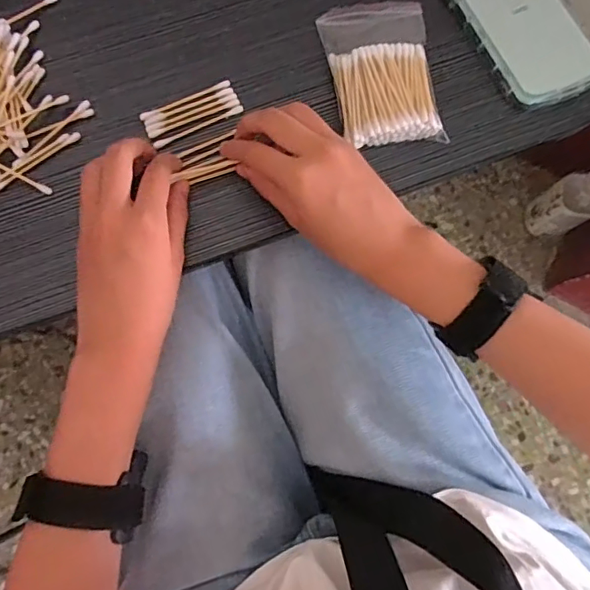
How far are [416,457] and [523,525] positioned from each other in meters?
0.080

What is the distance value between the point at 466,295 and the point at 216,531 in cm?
22.9

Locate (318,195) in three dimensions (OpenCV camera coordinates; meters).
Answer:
(0.014, -0.059, 0.314)

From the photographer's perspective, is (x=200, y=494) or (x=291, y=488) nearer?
(x=200, y=494)

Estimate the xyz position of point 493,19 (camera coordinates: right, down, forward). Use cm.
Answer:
(14.9, -20.7, 39.5)

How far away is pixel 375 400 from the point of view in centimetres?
38.6

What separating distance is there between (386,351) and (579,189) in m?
0.541

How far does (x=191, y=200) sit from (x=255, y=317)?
11.1cm

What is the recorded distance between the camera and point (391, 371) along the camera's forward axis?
0.389 m

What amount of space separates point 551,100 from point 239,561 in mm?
394

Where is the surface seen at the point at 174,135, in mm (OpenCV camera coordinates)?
(-86, -114, 366)

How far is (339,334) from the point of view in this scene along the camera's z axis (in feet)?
1.267

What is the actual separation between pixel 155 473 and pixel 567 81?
0.405 meters

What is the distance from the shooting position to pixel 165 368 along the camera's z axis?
1.234ft

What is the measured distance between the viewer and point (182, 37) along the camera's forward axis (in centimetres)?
39.2

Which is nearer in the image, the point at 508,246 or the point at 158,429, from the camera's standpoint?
the point at 158,429

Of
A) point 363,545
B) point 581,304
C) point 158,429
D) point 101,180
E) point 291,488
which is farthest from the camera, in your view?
point 581,304

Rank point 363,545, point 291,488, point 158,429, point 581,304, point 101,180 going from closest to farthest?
point 101,180
point 363,545
point 158,429
point 291,488
point 581,304

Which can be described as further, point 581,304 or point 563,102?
point 581,304

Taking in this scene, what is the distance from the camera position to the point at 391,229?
1.065 ft

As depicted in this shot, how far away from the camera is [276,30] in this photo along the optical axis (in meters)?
0.398

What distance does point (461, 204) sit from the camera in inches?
35.81

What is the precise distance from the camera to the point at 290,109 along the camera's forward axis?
1.074 feet
